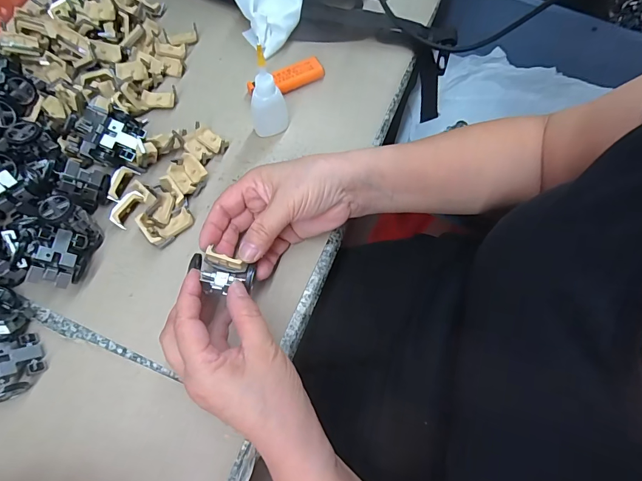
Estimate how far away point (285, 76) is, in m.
0.38
